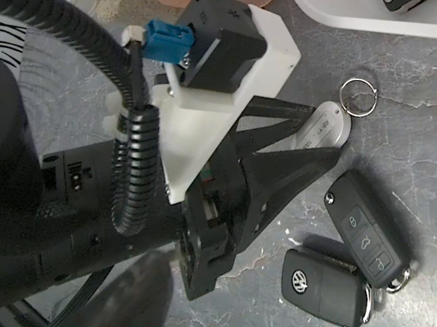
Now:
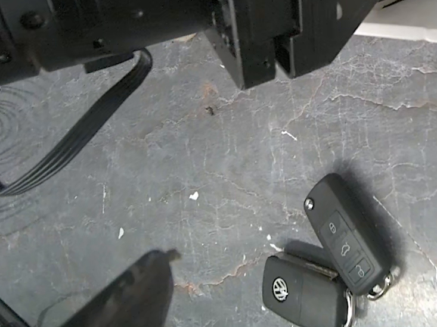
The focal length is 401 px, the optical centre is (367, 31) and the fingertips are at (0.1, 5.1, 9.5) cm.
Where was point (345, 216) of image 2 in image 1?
[365, 211]
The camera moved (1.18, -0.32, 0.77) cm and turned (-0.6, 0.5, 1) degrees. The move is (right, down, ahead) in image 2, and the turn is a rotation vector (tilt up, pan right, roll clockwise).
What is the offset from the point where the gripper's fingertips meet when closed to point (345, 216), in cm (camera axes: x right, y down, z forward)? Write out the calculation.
In image 1: (365, 211)
Lens distortion: small
With the camera's turn undone = (365, 211) rotated by (0.6, -0.5, -1) degrees = (365, 206)
Shift in x = 365 − 345 = 20 px
Pixels from centre = 365 − 367 = -2 px
Depth = (focal length × move right − pixels from centre × move ahead) / shift = (401 × 1.18 − (-2) × 0.77) / 20 = (473.18 − (-1.54)) / 20 = 474.72 / 20 = 23.7 cm
Right of the camera ≈ -1.3 cm
Down from the camera ≈ 10.3 cm
From the fingertips = (right, down, depth) − fingertips = (-1.3, 10.3, 23.7) − (0.1, 5.1, 9.5) = (-1.4, 5.2, 14.2) cm
Between the fingers? no
